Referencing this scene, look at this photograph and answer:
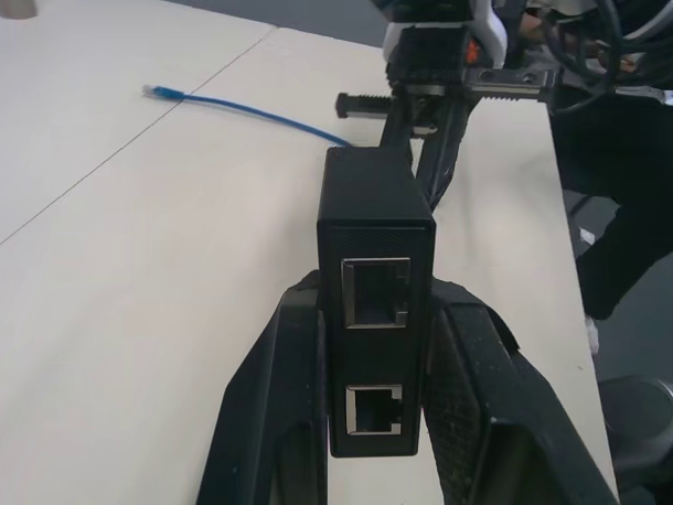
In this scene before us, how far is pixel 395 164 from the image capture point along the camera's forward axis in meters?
0.102

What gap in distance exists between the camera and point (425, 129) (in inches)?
9.30

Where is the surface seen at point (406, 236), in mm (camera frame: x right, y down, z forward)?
(12, -3, 74)

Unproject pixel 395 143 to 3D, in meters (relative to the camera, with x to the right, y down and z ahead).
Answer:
(0.033, -0.061, 0.243)

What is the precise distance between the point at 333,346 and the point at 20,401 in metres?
0.213

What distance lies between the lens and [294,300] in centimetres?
8.1

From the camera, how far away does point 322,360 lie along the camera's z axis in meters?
0.070

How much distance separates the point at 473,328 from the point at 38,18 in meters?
0.672

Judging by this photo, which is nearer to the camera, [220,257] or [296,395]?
[296,395]

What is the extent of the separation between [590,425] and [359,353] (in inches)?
8.88

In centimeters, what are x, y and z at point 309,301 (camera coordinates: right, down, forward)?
(-0.5, 0.9, 8.1)

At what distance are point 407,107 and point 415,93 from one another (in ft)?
0.033

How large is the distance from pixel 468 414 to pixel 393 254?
0.028 m

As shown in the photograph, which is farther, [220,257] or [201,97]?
[201,97]

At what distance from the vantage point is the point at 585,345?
11.04 inches

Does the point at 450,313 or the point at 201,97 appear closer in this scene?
the point at 450,313

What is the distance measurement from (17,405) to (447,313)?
0.765 feet

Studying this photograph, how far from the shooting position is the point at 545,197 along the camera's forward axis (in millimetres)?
396

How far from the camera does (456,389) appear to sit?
6.6 cm

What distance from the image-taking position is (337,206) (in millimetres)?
79

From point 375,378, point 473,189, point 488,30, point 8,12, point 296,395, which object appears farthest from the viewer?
point 8,12

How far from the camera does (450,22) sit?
207 mm

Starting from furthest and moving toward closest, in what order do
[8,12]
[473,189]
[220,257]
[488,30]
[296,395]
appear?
[8,12]
[473,189]
[220,257]
[488,30]
[296,395]
